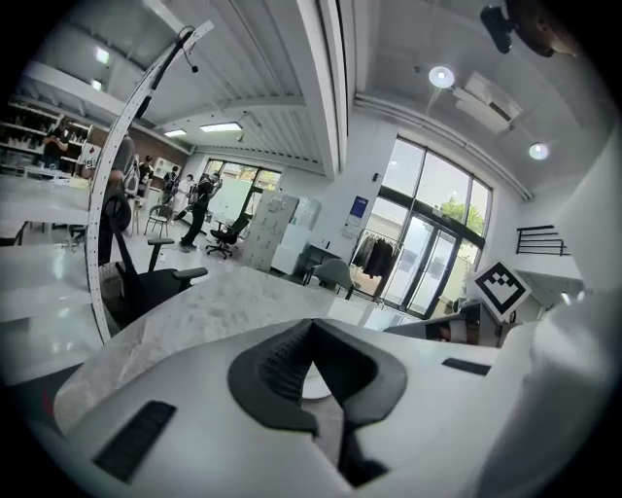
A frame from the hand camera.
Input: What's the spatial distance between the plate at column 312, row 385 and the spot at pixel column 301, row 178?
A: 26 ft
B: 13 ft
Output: B
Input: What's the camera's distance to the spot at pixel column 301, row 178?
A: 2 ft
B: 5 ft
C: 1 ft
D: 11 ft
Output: D
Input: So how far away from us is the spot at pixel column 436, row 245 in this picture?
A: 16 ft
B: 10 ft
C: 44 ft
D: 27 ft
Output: B
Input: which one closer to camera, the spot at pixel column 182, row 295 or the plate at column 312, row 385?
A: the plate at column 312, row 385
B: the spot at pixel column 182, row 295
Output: A
